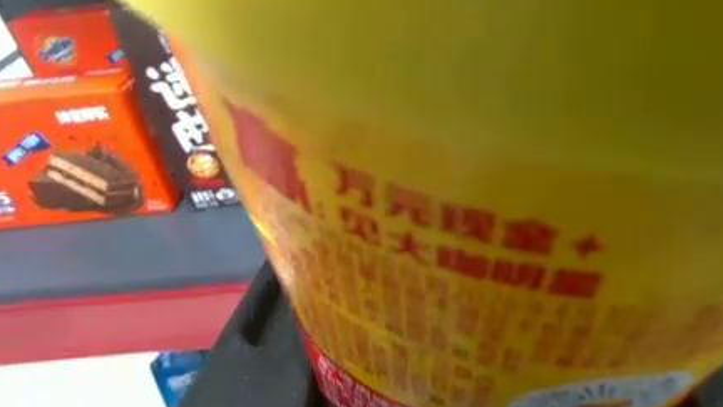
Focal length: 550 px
Can you tell how far the orange boxes at pixel x=32, y=170 is from the camera? Answer in inches. Roughly is fine. -> ~16 in
From where the camera sits, does the point at x=181, y=175 lie nearer than the point at x=67, y=47? True or false? -> true
Give the depth of the point at x=141, y=265 relative to the camera. Answer in inches. Roughly is fine. -> ~15 in
Camera distance of the point at x=29, y=216? Answer in inches. Roughly is fine. -> ~17 in
Is the point at x=201, y=329 in excess of 30 in from the lens? True or false? -> false
